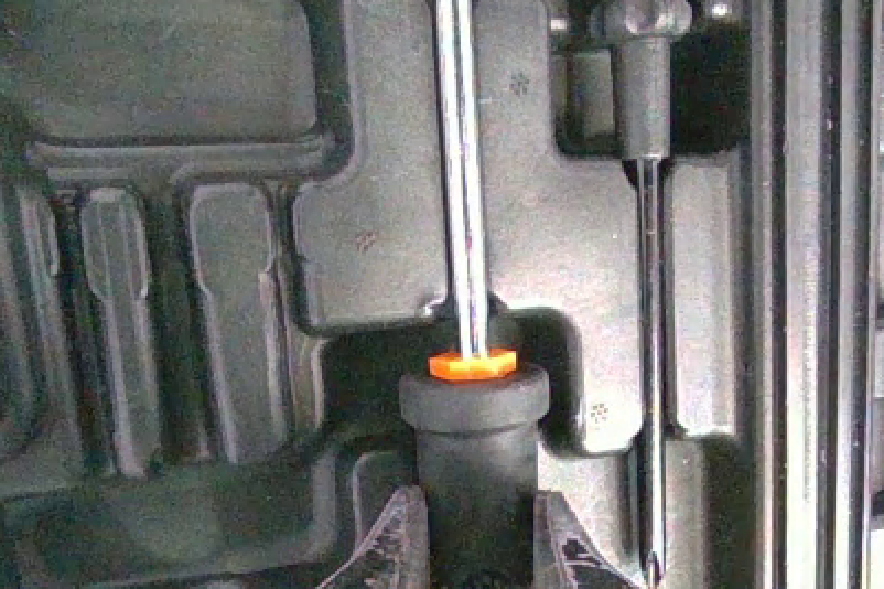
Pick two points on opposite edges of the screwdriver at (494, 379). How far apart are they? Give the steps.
Actual size ≈ 2.4 cm
Opposite edges: (402, 379), (547, 379)
Apparent size = 547 − 402 = 145 px
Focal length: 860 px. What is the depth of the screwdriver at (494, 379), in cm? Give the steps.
Distance = focal length × actual size / apparent size = 860 × 2.4 / 145 = 14.2 cm
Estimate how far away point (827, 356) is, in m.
0.163
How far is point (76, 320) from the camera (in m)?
0.123
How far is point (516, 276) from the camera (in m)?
0.145
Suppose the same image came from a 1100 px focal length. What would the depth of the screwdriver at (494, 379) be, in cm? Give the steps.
Distance = focal length × actual size / apparent size = 1100 × 2.4 / 145 = 18.2 cm
